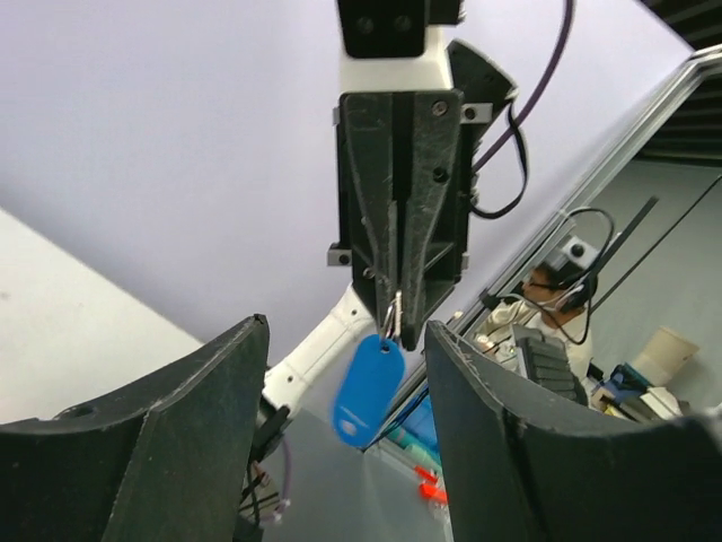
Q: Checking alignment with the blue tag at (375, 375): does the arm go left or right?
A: right
